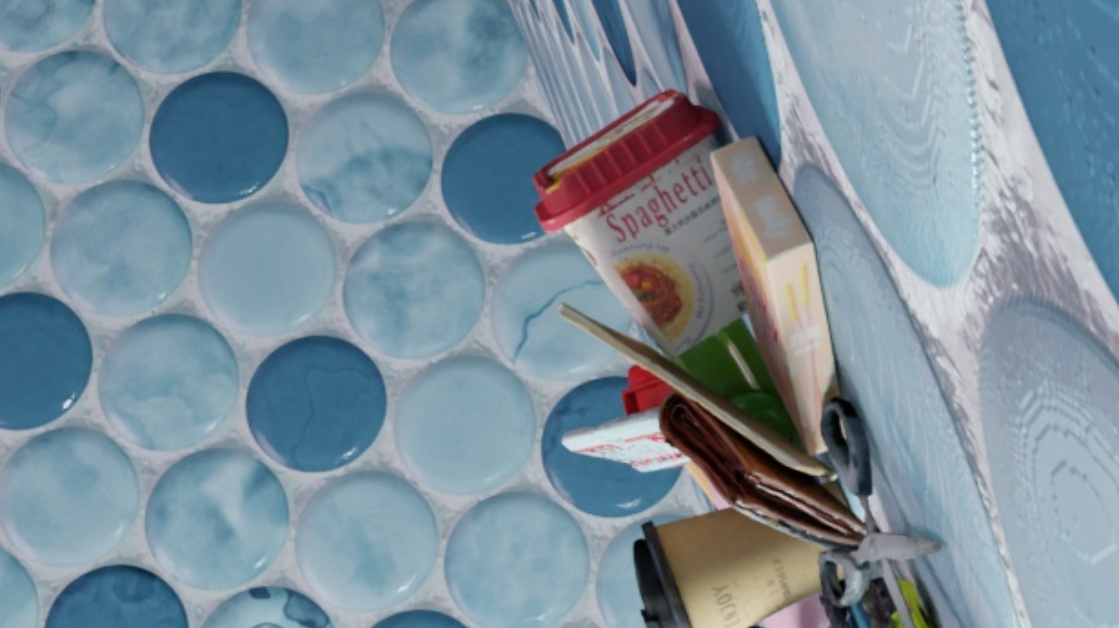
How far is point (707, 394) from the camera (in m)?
0.92
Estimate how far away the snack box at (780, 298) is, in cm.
86.3
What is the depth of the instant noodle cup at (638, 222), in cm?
97.2
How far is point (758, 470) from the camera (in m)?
0.96
